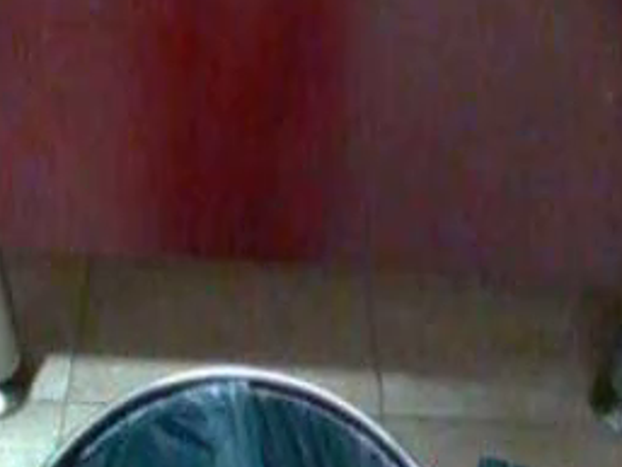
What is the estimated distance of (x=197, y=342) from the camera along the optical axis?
2.656 ft

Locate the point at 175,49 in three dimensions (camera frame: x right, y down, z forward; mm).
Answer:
(-88, -88, 501)

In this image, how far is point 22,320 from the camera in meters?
0.80

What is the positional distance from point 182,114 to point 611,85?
0.937 ft

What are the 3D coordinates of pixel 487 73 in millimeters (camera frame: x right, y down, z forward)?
(114, -78, 527)

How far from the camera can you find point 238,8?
48.9 cm

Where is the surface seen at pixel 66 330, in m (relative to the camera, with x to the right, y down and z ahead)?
(-0.253, 0.075, 0.798)

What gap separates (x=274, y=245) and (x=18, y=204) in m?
0.19

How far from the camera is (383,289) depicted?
88.4 centimetres

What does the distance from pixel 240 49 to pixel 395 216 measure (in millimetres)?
156

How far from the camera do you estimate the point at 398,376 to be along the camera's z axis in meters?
0.82

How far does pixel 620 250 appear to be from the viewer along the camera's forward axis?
62.3 cm

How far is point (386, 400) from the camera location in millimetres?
803

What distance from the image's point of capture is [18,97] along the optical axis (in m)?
0.51

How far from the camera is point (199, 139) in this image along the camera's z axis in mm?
540

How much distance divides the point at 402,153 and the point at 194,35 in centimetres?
15.8
